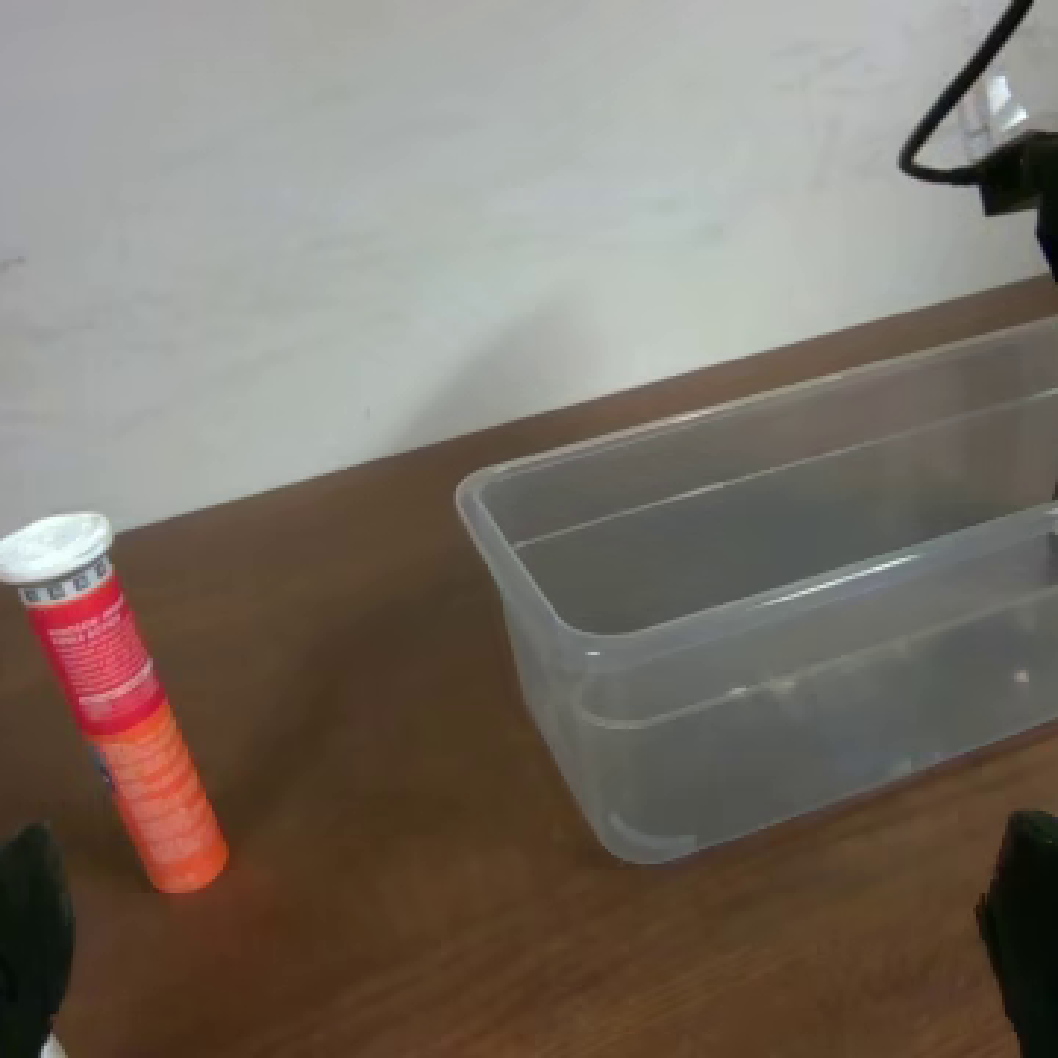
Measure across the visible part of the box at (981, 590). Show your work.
True size ≈ 15.7 cm
Edges: (904, 358), (1027, 726)
Apparent size = √((1027 - 904)² + (726 - 358)²) = 388 px
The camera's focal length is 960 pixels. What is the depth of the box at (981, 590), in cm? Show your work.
Distance = focal length × true size / apparent size = 960 × 15.7 / 388 = 38.8 cm
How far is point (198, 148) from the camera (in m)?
0.548
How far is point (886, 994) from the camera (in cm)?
26.5
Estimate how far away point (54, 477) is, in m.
0.593
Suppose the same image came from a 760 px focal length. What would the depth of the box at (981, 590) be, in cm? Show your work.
Distance = focal length × true size / apparent size = 760 × 15.7 / 388 = 30.8 cm
